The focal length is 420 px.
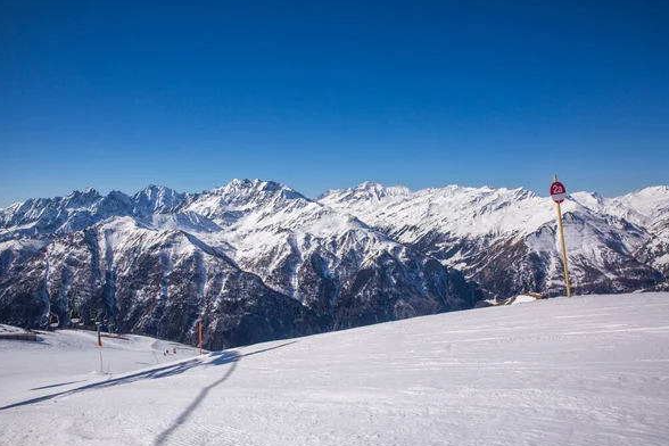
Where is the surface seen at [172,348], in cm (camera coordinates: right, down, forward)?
(-2700, 2100, 6962)

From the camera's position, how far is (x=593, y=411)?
6817 millimetres

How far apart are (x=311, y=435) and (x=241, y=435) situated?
128cm

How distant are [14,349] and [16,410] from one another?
32464 millimetres

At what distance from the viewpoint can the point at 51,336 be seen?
55.2 m

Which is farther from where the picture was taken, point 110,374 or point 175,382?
point 110,374

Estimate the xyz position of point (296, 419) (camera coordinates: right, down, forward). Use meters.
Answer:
(-0.73, 3.76, 7.97)

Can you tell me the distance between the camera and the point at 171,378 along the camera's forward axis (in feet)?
55.0

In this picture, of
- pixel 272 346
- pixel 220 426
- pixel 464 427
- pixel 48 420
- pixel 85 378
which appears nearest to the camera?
pixel 464 427

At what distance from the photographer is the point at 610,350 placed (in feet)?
35.4

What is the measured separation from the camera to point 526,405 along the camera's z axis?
294 inches

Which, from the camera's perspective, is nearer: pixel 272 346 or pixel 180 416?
pixel 180 416

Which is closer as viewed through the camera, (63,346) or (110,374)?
(110,374)

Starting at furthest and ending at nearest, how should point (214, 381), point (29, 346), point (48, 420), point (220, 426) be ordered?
point (29, 346)
point (214, 381)
point (48, 420)
point (220, 426)

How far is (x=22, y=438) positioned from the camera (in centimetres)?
845

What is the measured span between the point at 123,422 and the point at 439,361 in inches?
335

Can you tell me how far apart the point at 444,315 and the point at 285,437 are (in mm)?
20181

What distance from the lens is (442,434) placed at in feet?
21.1

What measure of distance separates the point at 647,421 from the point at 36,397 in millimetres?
18057

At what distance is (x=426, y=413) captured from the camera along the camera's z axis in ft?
24.9

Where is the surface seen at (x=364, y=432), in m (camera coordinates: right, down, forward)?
(0.50, 3.47, 6.88)

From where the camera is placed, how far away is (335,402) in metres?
9.13

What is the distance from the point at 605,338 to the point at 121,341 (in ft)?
224
